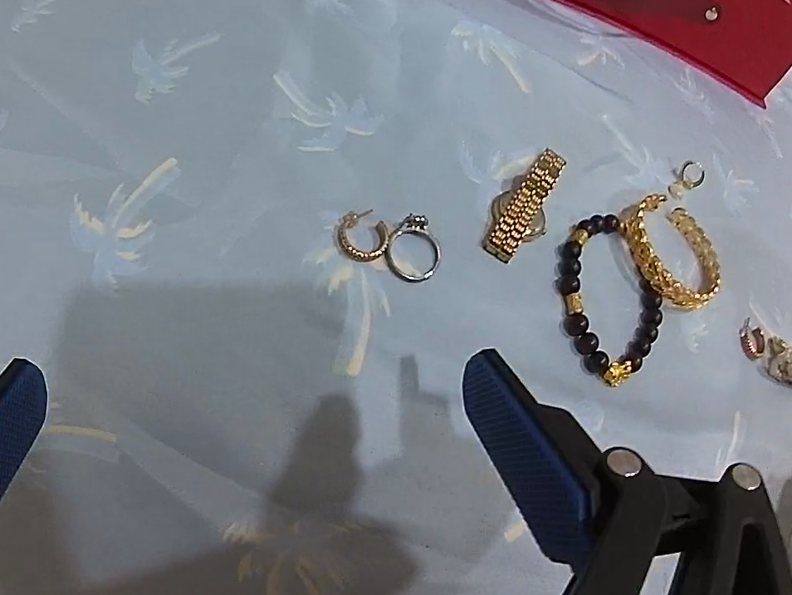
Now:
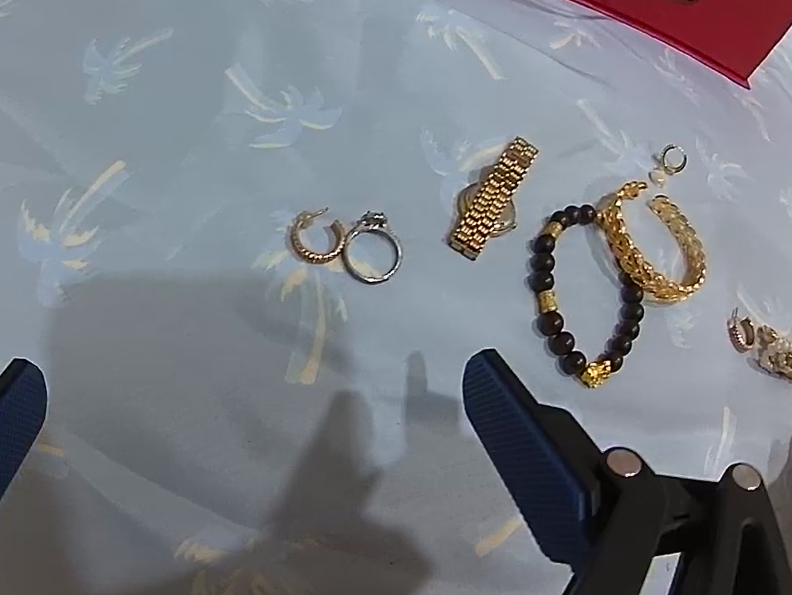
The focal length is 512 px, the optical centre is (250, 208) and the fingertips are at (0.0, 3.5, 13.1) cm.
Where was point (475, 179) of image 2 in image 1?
[508, 187]
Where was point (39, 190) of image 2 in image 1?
[91, 184]
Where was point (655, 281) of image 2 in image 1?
[673, 288]
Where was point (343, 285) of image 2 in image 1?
[386, 282]
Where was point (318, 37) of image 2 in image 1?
[359, 47]
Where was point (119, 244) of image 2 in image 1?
[172, 238]
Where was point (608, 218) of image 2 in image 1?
[630, 227]
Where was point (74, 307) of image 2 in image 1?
[124, 297]
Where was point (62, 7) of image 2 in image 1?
[108, 8]
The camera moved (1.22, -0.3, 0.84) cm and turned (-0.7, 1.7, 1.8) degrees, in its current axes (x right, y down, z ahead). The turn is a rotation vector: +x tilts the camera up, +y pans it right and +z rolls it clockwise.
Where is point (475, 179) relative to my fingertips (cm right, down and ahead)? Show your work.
In image 1: (508, 187)
Lens distortion: too large to triangulate
Depth ~ 18.8 cm
Right of the camera ~ 8.9 cm
Down from the camera ~ -1.2 cm
Offset = (right, down, depth) - fingertips = (8.9, -1.2, 18.8) - (0.0, 3.5, 13.1) = (8.9, -4.7, 5.7) cm
Would closing now pinch that exact spot? no
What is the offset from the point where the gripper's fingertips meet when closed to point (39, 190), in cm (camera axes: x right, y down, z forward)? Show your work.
In image 1: (91, 184)
Lens distortion: too large to triangulate
Depth ~ 18.3 cm
Right of the camera ~ -8.0 cm
Down from the camera ~ -0.7 cm
Offset = (right, down, depth) - fingertips = (-8.0, -0.7, 18.3) - (0.0, 3.5, 13.1) = (-8.0, -4.2, 5.2) cm
Would closing now pinch that exact spot? no
